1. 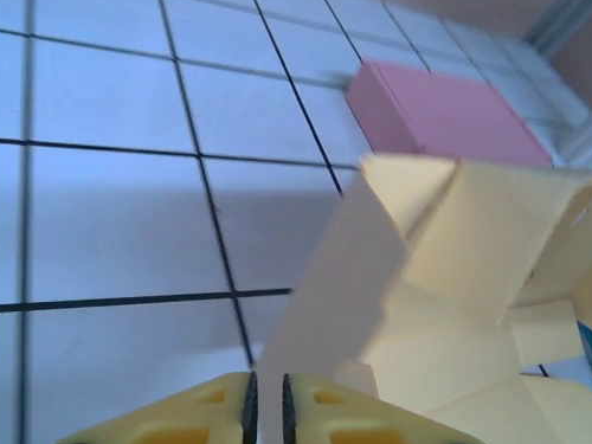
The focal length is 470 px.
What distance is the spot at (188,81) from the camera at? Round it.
0.34 meters
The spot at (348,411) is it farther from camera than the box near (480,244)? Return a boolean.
false
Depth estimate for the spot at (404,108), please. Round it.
0.36 meters
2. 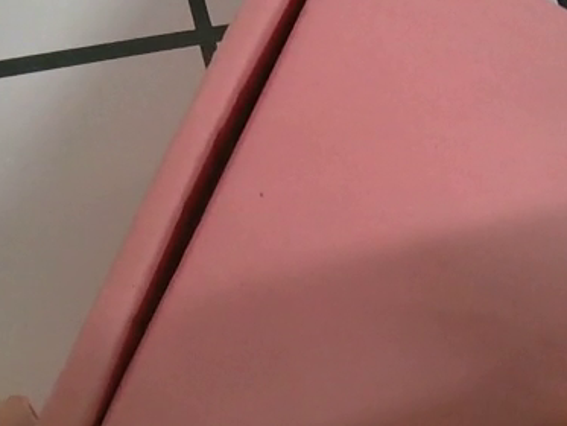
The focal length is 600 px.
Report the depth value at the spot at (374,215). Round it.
0.10 meters
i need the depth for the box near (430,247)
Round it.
0.10 meters
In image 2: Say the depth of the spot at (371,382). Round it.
0.09 meters
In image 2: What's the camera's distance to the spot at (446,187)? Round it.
0.10 meters
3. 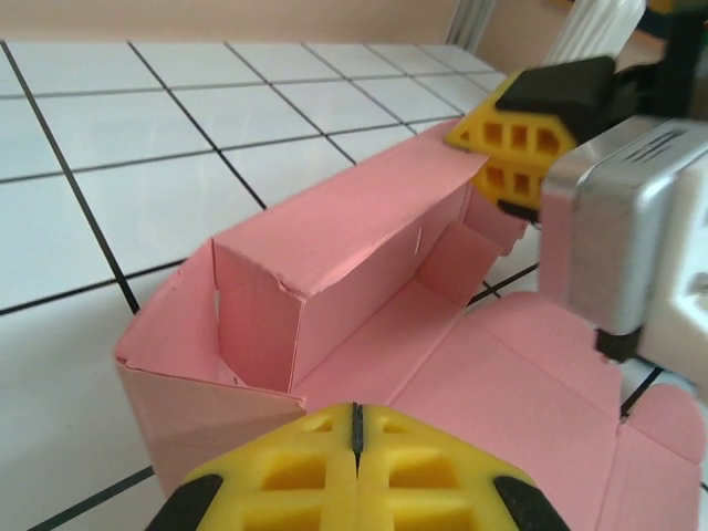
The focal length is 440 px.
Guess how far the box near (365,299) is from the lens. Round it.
0.23 meters
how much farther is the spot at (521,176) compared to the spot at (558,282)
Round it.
0.07 meters
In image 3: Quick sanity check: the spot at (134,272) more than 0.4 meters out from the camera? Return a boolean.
false
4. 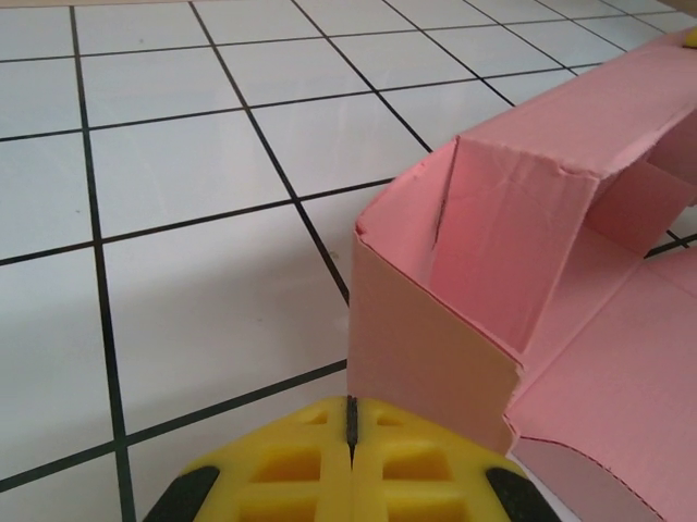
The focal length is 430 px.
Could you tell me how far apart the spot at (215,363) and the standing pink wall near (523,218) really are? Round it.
0.13 meters
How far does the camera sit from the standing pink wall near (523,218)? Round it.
0.11 meters
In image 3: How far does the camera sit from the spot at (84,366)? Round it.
0.19 meters
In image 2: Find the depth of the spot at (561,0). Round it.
0.16 meters
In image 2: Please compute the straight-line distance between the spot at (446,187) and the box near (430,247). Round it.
0.01 meters
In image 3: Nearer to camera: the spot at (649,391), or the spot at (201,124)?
the spot at (649,391)
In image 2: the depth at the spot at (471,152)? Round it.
0.10 meters
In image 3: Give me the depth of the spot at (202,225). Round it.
0.27 meters
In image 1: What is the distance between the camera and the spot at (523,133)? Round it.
0.42 meters
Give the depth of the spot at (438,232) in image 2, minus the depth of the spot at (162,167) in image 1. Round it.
-0.18 meters
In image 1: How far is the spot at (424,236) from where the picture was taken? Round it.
0.16 meters
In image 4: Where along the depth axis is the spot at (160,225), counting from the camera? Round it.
0.21 meters
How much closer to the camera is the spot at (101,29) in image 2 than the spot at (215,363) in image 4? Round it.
0.04 meters
